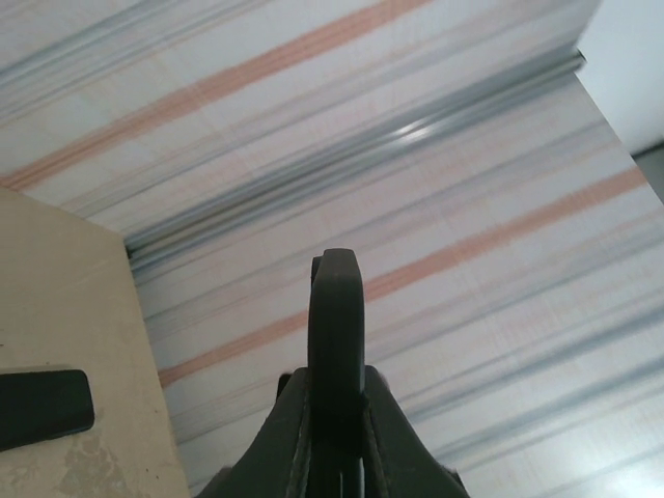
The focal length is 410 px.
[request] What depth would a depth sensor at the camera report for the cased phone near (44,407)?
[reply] It's 17.3 inches away.
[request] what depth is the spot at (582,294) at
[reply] Roughly 27.4 inches from the viewpoint.
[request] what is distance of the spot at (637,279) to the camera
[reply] The spot at (637,279) sits about 27.1 inches away.
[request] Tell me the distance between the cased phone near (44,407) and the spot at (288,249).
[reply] I'd say 17.8 inches.
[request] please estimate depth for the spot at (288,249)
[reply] 30.9 inches.
